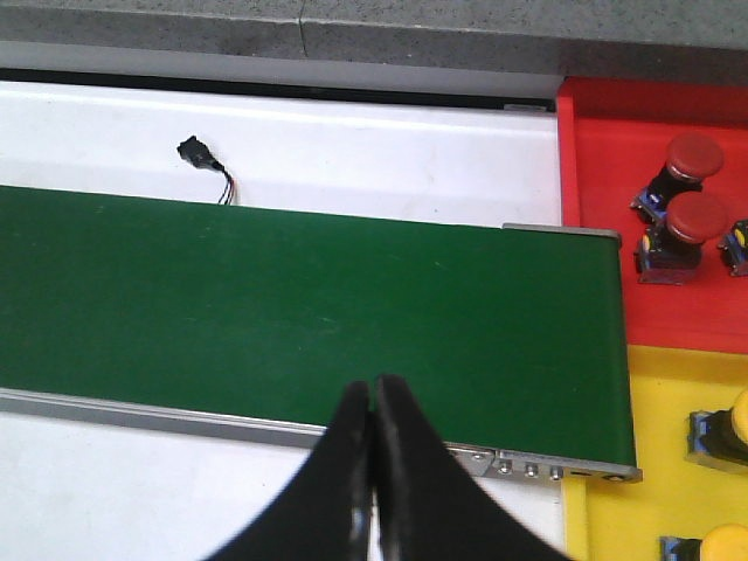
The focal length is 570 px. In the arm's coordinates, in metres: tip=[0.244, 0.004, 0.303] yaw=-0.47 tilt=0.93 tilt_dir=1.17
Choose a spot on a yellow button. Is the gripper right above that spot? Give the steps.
Yellow button: pixel (718, 540)
Spot straight below the gripper: (423, 553)
Gap right in the picture ≈ 0.147 m
Gap up in the picture ≈ 0.000 m
Picture right, in the arm's axes = (cos(yaw), sin(yaw)) = (cos(-0.47), sin(-0.47)) = (0.892, -0.453)
Picture up, in the arm's axes = (-sin(yaw), cos(yaw)) = (0.453, 0.892)
Move = gap right × picture right + gap up × picture up = 0.147 × (0.892, -0.453) + 0.000 × (0.453, 0.892) = (0.131, -0.067) m
New position = tip + move = (0.244, 0.004) + (0.131, -0.067) = (0.375, -0.063) m
Length of the move = √(0.131² + (-0.067)²) = 0.147 m
Lined up (within 0.02 m)? 0.147 ≥ 0.02, so no
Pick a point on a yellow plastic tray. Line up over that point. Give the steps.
Yellow plastic tray: pixel (616, 523)
Spot straight below the gripper: (423, 553)
Gap right in the picture ≈ 0.118 m
Gap up in the picture ≈ 0.020 m
Picture right, in the arm's axes = (cos(yaw), sin(yaw)) = (cos(-0.47), sin(-0.47)) = (0.892, -0.453)
Picture up, in the arm's axes = (-sin(yaw), cos(yaw)) = (0.453, 0.892)
Move = gap right × picture right + gap up × picture up = 0.118 × (0.892, -0.453) + 0.020 × (0.453, 0.892) = (0.114, -0.036) m
New position = tip + move = (0.244, 0.004) + (0.114, -0.036) = (0.358, -0.032) m
Length of the move = √(0.114² + (-0.036)²) = 0.120 m
Already lined up (within 0.02 m)? 0.120 ≥ 0.02, so no
